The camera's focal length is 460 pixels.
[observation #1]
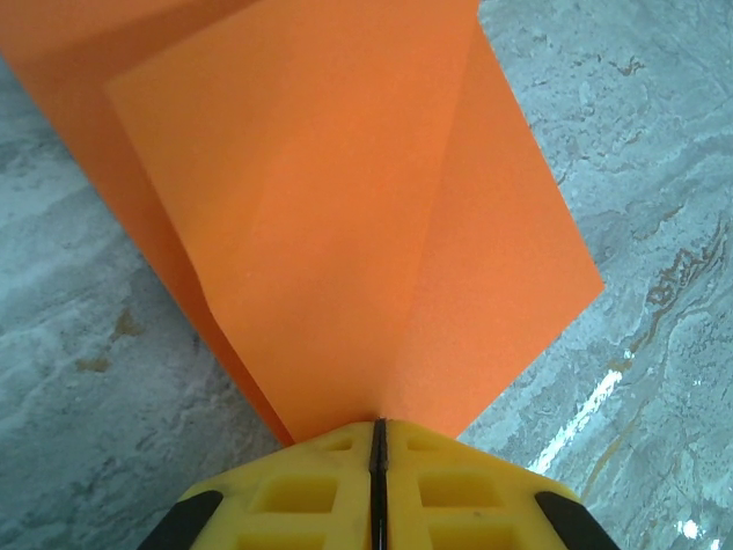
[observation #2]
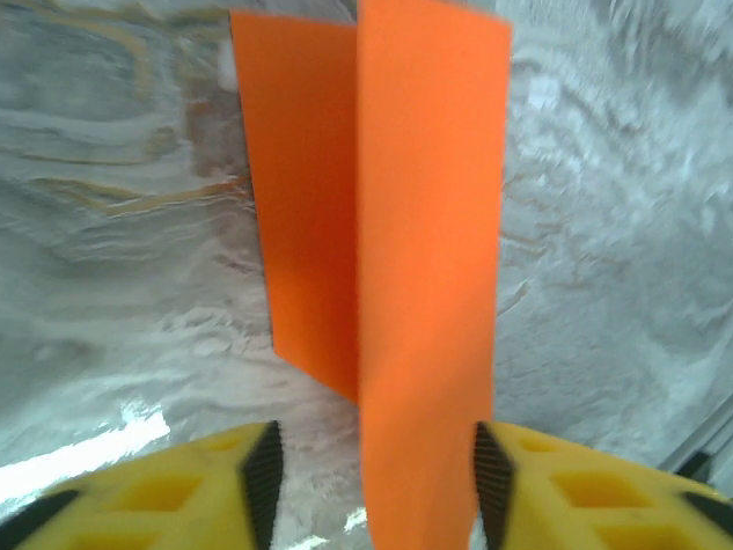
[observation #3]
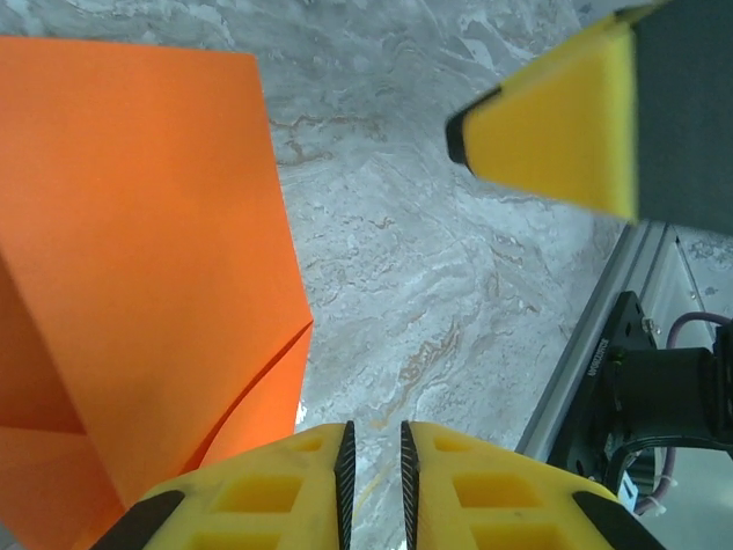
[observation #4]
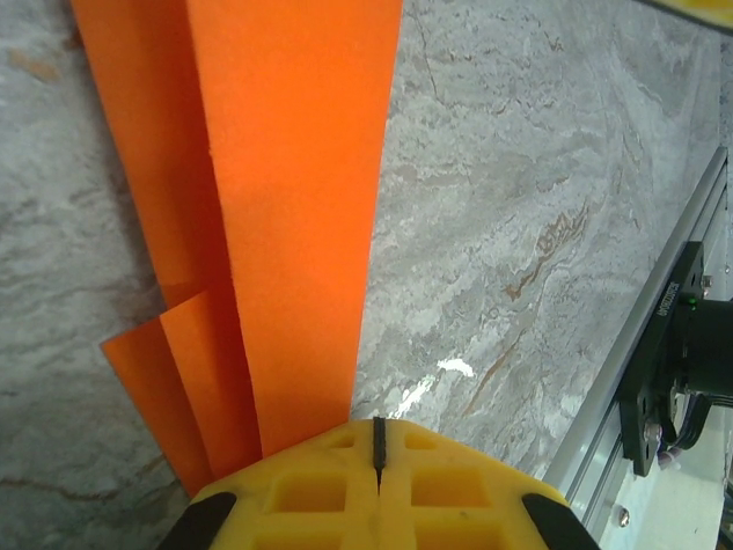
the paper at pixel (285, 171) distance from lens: 6.8cm.
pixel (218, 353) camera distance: 6.8cm.
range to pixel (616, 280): 22.8cm.
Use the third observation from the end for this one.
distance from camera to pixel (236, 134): 12.3cm.
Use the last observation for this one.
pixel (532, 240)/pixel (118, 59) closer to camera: Pixel (118, 59).
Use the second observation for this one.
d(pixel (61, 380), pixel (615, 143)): 26.3cm.
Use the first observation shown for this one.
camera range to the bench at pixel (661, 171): 14.1cm.
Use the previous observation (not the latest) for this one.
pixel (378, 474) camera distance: 18.6cm.
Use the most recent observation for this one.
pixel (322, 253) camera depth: 7.5cm.
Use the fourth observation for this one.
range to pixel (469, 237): 12.6cm.
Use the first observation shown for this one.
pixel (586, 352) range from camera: 12.4cm.
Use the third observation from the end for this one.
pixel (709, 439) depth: 44.7cm.
